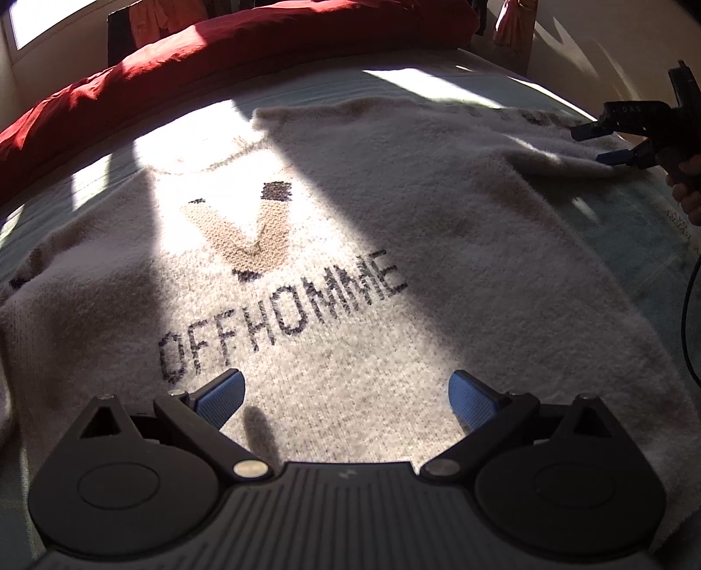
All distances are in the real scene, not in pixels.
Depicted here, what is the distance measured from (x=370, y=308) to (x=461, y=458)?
0.408 feet

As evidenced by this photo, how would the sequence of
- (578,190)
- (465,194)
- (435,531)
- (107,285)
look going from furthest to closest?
(578,190)
(465,194)
(107,285)
(435,531)

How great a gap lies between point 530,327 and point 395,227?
0.110m

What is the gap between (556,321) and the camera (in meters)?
0.168

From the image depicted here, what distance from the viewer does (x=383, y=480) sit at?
0.057m

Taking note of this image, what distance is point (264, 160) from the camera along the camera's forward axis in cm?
28.9

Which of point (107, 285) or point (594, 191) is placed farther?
point (594, 191)

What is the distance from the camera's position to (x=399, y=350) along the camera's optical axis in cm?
16.9

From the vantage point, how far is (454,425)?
14.3cm

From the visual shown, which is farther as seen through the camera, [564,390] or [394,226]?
[394,226]

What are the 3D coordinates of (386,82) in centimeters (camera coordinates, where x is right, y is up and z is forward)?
(6.4, 35.2, 45.4)

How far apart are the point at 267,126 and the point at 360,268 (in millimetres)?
231

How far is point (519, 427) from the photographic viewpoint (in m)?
0.074

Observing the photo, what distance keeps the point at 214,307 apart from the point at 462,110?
0.357 meters

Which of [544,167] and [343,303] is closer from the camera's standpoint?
[343,303]

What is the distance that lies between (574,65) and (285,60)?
148.9 cm

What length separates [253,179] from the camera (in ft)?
0.883

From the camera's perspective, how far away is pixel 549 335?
16.4cm

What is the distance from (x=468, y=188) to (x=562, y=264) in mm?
94

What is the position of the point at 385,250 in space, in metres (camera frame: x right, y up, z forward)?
(0.025, 0.029, 0.206)

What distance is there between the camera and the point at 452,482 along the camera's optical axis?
0.057 metres

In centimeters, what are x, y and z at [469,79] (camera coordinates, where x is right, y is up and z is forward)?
(23.5, 41.4, 49.2)

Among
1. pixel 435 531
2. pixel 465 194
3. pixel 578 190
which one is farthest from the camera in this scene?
pixel 578 190
